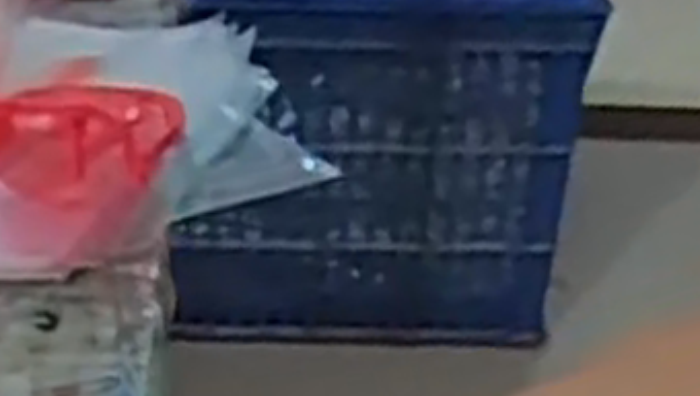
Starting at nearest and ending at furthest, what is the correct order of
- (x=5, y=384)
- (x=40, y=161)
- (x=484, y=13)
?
1. (x=5, y=384)
2. (x=40, y=161)
3. (x=484, y=13)

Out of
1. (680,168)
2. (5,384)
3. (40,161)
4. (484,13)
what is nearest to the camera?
(5,384)

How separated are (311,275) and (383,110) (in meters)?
0.21

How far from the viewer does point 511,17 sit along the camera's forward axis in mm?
1848

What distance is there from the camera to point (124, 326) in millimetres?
559

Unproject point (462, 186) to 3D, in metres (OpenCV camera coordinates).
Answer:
(0.130, -0.013, 1.908)

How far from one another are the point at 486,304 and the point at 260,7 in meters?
0.45

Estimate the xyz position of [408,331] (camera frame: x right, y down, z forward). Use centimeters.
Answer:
(7.1, 16.1, 197.4)

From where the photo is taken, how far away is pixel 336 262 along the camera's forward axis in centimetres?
193.1

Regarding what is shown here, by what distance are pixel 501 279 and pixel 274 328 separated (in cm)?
28.8

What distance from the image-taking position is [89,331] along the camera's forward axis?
55.0cm

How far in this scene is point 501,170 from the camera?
75.19 inches

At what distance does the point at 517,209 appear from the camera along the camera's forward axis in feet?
6.40

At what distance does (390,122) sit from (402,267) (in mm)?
180

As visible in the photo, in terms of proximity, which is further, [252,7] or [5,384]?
[252,7]

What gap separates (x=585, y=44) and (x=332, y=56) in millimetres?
287

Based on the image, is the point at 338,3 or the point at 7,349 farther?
the point at 338,3

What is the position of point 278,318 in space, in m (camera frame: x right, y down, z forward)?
(-0.084, 0.142, 1.917)

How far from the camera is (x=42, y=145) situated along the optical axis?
24.70 inches

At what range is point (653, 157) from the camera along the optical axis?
2651 mm

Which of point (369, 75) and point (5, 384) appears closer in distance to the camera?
point (5, 384)

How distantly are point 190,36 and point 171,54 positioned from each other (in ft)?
0.05

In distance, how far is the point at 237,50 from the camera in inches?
30.67
